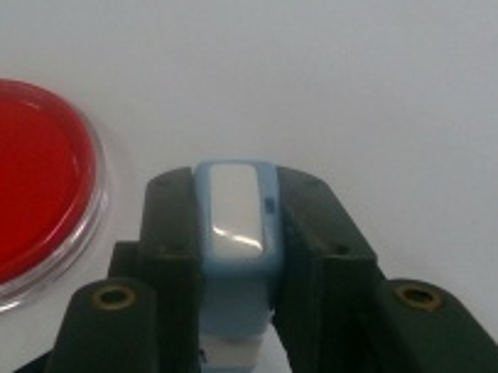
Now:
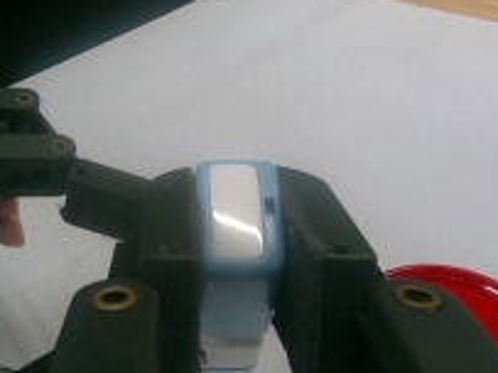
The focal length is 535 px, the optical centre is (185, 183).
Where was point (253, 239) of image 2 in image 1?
moved
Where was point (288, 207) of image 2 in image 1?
on the gripper
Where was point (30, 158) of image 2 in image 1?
moved
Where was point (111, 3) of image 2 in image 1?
out of view
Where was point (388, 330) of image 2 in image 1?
on the gripper
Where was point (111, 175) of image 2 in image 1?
moved
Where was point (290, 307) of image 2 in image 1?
on the gripper
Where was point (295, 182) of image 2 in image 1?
on the gripper
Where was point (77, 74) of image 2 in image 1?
out of view
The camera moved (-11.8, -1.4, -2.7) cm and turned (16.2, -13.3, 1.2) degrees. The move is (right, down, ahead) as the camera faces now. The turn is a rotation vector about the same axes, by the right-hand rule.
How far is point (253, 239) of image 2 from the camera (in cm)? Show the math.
Match in image 1: it moved, so can't triangulate
Depth ≈ 9.0 cm
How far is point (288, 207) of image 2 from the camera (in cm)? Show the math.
Match in image 1: it moves with the camera, so can't triangulate
Depth ≈ 9.1 cm
